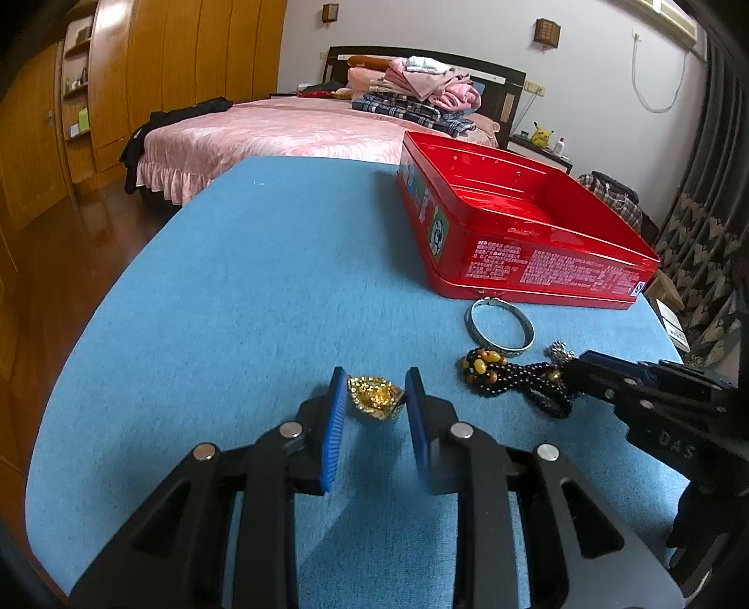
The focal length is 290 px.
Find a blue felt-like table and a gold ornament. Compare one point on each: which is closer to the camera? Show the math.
Blue felt-like table: pixel (225, 291), depth ~ 17.0 cm
Gold ornament: pixel (375, 398), depth ~ 12.2 cm
Compare the depths: 12.2 < 17.0
Closer to the camera: gold ornament
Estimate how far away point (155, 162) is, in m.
0.938
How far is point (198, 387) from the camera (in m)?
0.121
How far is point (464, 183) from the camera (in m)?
0.353
